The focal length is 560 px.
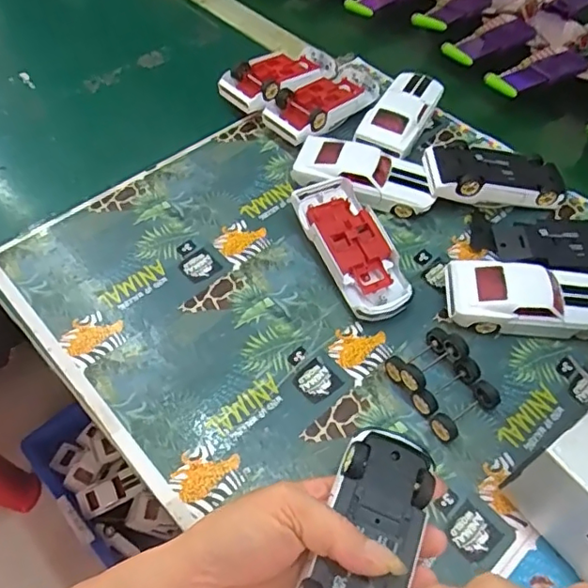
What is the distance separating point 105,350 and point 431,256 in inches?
10.88

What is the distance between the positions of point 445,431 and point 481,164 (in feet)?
0.80

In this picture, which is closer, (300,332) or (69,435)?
(300,332)

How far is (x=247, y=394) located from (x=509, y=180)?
295mm

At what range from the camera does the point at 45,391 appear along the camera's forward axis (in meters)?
1.10

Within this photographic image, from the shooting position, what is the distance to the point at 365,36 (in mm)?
745

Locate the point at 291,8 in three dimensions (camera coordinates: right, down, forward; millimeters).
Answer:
(-3, -389, 762)

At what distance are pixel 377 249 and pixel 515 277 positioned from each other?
4.23 inches

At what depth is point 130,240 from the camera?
48.1cm

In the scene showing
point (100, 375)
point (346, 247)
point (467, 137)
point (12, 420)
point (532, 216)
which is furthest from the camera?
point (12, 420)

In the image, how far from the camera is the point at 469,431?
0.39m

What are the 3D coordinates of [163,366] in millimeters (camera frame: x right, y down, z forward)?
(-96, 54, 413)

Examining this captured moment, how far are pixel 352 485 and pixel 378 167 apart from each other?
11.26 inches

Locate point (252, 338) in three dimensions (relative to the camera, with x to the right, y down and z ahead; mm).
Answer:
(-32, 34, 428)

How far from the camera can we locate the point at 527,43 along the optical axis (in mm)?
645

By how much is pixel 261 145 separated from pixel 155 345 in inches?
9.42

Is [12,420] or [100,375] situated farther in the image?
[12,420]

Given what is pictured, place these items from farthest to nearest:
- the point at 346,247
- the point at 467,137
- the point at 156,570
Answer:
the point at 467,137 → the point at 346,247 → the point at 156,570

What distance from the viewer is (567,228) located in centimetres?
48.2

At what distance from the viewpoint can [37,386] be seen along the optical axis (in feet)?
3.59

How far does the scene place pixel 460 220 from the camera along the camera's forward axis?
504 mm

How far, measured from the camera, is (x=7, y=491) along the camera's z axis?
3.371 ft

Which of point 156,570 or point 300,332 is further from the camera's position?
point 300,332
